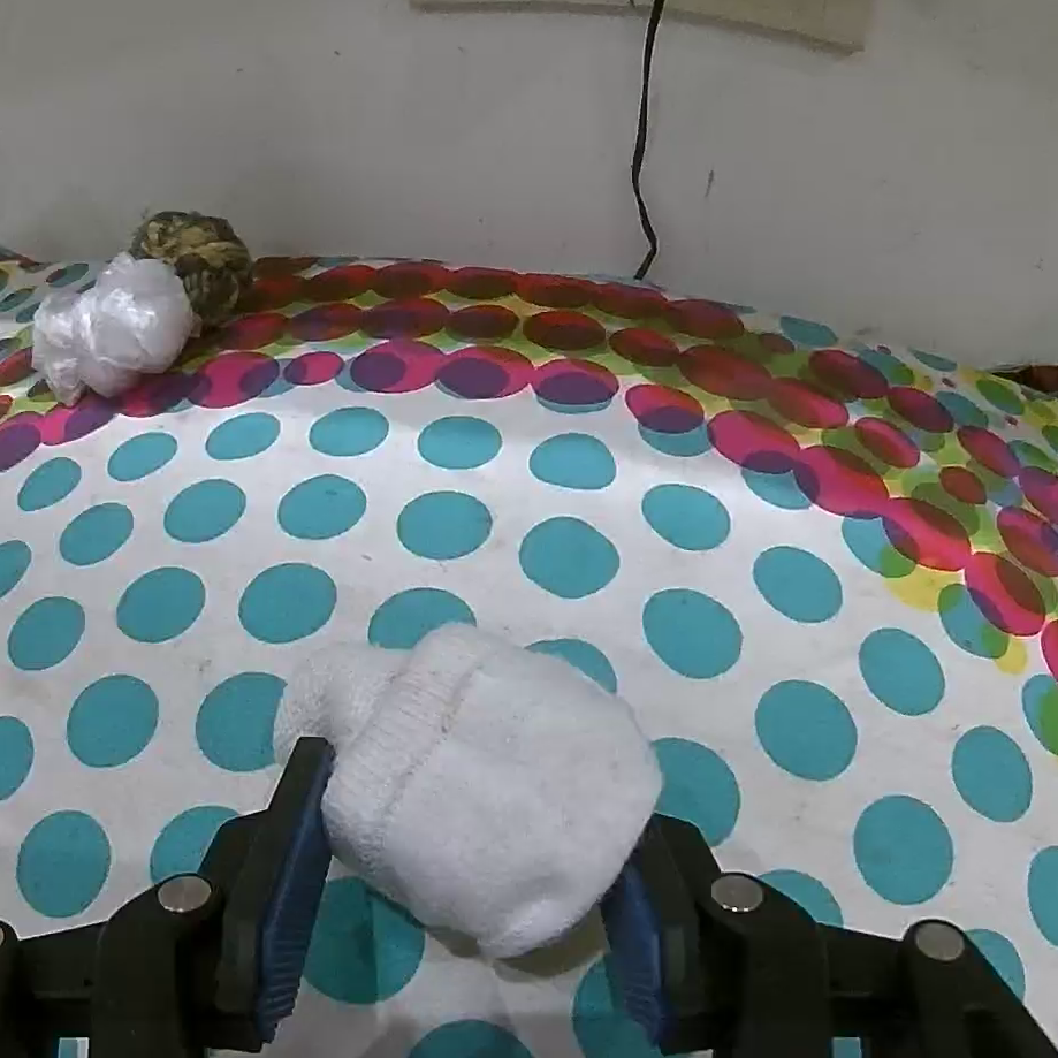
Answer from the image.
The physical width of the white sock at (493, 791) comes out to 0.04 m.
